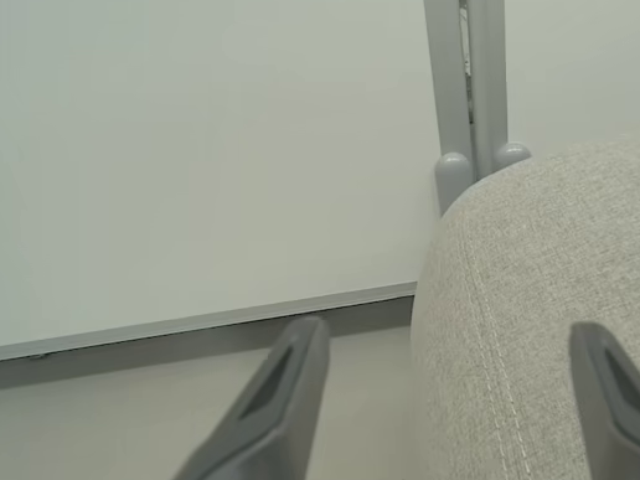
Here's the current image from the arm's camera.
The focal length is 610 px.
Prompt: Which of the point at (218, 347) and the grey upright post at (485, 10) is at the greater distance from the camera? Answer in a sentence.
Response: Comparing the grey upright post at (485, 10) and the point at (218, 347), the more distant object is the point at (218, 347).

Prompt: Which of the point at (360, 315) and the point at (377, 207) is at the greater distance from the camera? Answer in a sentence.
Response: Comparing the point at (377, 207) and the point at (360, 315), the more distant object is the point at (360, 315).

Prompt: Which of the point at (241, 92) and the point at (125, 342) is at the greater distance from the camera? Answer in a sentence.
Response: Comparing the point at (125, 342) and the point at (241, 92), the more distant object is the point at (125, 342).

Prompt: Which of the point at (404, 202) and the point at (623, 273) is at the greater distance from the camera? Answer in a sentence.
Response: Comparing the point at (623, 273) and the point at (404, 202), the more distant object is the point at (404, 202).

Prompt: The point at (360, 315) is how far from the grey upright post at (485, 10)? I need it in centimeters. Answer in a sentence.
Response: The actual distance between the grey upright post at (485, 10) and the point at (360, 315) is close to 41.7 cm.

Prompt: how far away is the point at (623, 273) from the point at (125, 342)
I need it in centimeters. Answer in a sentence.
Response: The distance separating the point at (125, 342) and the point at (623, 273) is roughly 78.2 cm.

